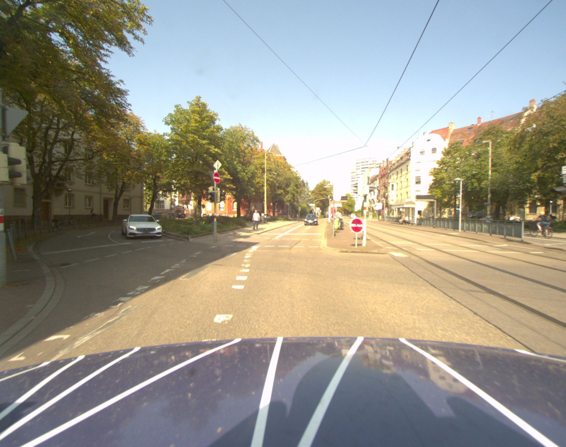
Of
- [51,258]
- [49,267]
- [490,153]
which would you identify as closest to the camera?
[49,267]

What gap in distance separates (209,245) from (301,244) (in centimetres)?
497

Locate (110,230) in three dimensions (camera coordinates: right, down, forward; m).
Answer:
(-15.23, 0.60, 20.84)

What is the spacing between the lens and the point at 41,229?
18.4 metres

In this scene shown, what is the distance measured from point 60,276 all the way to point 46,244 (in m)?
8.35

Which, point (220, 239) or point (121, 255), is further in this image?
point (220, 239)

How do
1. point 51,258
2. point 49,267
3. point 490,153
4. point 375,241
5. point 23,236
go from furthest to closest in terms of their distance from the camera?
point 490,153 → point 23,236 → point 375,241 → point 51,258 → point 49,267

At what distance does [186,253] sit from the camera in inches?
385

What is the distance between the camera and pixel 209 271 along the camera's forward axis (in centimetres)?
681

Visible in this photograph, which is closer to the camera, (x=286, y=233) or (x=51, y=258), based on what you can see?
(x=51, y=258)

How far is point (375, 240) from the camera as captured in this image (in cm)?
1343

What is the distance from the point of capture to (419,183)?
5722 centimetres

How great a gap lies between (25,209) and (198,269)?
84.3 feet

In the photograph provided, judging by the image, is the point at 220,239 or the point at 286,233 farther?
the point at 286,233

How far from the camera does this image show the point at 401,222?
31.0 meters

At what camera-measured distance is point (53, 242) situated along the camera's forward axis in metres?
13.1

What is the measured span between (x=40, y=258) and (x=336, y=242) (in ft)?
41.0

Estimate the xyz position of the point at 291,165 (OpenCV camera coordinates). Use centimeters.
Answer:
(198, -1374, 5586)

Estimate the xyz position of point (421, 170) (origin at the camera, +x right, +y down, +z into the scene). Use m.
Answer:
(33.01, -12.78, 56.85)

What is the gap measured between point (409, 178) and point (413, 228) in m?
43.2

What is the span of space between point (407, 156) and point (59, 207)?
7194 cm

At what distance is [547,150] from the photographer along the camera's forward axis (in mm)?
18811

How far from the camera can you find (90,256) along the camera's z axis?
9.22 meters
